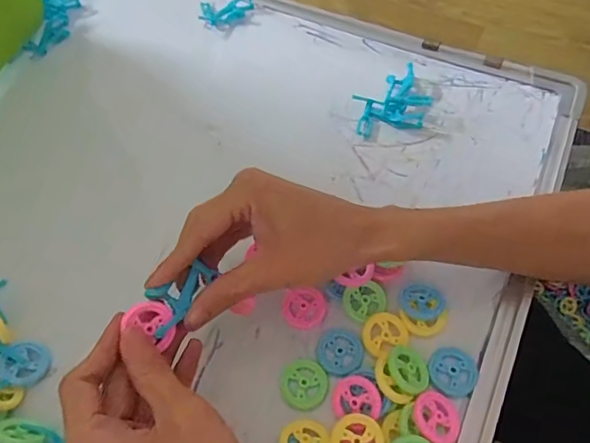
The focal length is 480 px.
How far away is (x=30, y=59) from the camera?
0.473 metres

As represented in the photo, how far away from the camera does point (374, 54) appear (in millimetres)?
467

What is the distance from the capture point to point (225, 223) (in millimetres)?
271

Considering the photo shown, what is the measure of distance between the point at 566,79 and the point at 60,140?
47.9cm

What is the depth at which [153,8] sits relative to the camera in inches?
20.37

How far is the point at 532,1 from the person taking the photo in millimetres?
1260

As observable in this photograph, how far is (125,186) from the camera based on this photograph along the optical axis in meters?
0.497

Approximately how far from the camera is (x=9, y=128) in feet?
1.498

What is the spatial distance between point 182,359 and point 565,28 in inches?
52.59

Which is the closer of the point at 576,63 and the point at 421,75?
the point at 421,75

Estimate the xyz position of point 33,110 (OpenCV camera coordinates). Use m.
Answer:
(-0.251, -0.106, 0.460)

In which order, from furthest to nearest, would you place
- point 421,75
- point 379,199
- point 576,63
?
point 576,63, point 421,75, point 379,199

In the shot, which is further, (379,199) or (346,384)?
(379,199)

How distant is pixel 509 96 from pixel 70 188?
0.433 metres

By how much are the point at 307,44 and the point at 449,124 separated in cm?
16.6

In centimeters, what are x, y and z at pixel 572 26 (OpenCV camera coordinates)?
(70.5, -49.4, 121.3)

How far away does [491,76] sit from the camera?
442 millimetres

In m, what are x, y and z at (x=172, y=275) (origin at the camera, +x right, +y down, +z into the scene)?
(-0.069, 0.031, 0.271)

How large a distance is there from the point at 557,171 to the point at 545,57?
1.031 meters

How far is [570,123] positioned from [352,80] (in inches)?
7.49

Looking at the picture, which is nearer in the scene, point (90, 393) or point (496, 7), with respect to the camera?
point (90, 393)

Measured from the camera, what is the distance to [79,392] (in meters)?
0.227

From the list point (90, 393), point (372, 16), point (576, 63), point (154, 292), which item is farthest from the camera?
point (372, 16)
